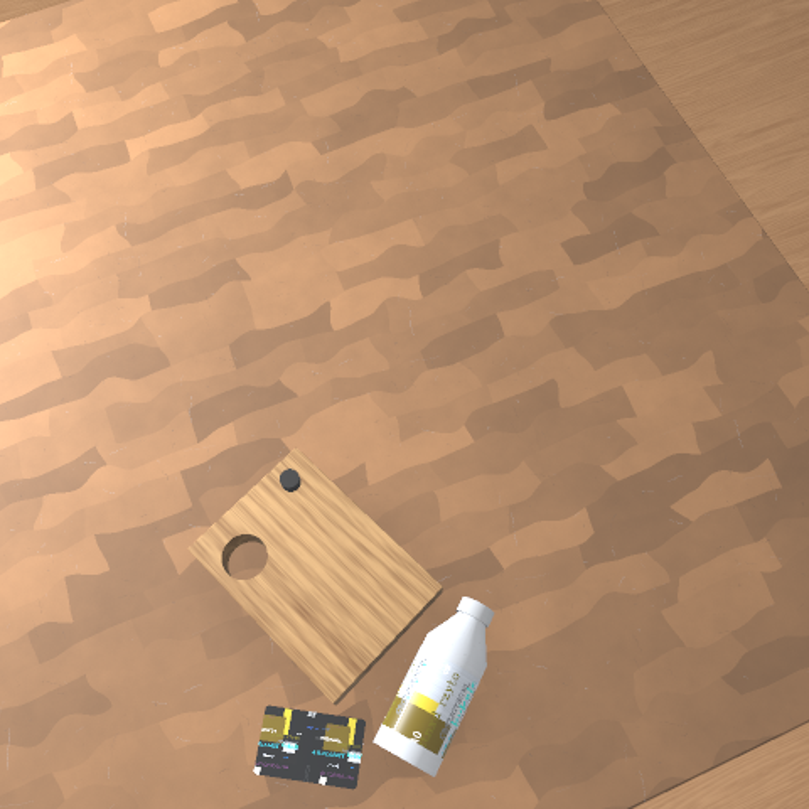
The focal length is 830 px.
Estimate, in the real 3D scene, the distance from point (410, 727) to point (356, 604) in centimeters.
11.1 centimeters

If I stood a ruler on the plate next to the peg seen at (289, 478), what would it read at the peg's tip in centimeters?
1.3 centimeters

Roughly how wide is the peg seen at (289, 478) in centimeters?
1.8 centimeters

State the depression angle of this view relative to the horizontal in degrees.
67 degrees

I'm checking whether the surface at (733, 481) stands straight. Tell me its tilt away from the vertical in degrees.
90 degrees

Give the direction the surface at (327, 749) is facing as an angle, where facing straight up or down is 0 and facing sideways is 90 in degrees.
0 degrees

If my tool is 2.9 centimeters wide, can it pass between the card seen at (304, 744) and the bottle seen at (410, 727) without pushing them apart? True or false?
false

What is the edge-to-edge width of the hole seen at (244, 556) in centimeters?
4.1 centimeters

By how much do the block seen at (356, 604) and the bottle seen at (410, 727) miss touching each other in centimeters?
1.7 centimeters

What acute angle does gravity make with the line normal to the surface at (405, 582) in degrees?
0 degrees

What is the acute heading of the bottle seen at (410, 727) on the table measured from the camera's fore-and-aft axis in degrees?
29 degrees

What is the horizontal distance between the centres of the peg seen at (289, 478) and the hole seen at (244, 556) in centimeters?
7.7 centimeters

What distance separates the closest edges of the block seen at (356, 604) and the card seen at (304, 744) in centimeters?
0.7 centimeters

